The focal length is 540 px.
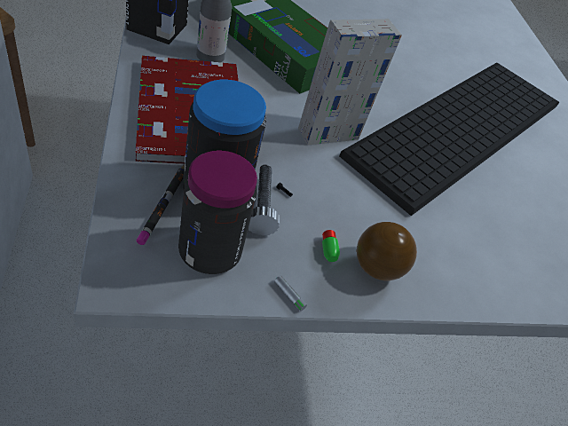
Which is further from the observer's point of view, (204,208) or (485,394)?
(485,394)

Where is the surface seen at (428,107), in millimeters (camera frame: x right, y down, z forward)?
(223, -163, 845)

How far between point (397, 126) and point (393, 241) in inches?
10.64

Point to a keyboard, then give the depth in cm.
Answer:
(447, 136), 80.7 cm

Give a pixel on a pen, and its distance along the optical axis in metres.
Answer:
(161, 207), 0.618 metres

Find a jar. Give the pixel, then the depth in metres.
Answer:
(216, 211), 0.503 metres

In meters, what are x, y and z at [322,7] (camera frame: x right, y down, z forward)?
(0.073, -0.388, 1.020)

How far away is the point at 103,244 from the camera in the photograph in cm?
58.1

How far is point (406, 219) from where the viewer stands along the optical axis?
70.2 centimetres

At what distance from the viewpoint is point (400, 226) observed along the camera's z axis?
0.603 m

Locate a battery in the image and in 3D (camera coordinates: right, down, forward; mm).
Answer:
(290, 293), at (7, 86, 580)

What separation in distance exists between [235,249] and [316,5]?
0.638 m

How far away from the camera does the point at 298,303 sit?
1.883ft

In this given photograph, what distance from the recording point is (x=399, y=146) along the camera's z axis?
0.768m

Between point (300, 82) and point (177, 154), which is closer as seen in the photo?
point (177, 154)

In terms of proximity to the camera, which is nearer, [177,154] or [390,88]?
[177,154]

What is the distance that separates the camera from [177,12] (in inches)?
32.58

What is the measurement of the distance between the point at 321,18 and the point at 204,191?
0.621 metres

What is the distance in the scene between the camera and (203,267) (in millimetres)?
570

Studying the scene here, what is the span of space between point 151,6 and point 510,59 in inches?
26.33

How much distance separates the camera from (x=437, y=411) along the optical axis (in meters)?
1.478
